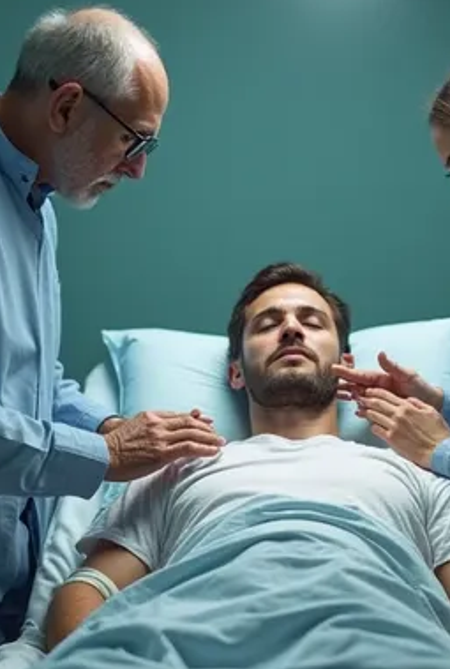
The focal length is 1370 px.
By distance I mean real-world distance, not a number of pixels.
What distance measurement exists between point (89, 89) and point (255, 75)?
99 centimetres

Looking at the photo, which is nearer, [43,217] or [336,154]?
[43,217]

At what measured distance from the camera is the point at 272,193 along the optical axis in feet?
9.46

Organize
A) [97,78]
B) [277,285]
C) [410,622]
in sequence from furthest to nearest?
[277,285], [97,78], [410,622]

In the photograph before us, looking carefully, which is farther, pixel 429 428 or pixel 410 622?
pixel 429 428

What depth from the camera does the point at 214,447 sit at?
2055mm

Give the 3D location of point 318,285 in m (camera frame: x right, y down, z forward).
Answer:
(0.17, -0.09, 2.55)

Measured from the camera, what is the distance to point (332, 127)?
2879 mm

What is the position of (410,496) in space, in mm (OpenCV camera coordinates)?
(287, 252, 2115)

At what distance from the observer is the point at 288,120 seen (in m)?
2.88

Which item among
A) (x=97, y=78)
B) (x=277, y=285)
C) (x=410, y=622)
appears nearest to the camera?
(x=410, y=622)

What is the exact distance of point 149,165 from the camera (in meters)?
2.86

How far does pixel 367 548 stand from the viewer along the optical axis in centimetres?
172

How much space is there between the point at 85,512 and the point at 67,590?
34 centimetres

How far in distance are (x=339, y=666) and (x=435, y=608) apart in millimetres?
410

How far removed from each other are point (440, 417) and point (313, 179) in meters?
0.87

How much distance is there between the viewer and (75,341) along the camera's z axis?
2905 millimetres

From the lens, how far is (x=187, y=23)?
287 cm

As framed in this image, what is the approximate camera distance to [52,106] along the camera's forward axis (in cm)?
194

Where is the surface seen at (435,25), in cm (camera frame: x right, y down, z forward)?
(44, -65, 286)

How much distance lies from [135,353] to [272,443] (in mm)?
514

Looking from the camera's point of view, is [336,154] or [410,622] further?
[336,154]

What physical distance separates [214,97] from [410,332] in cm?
65
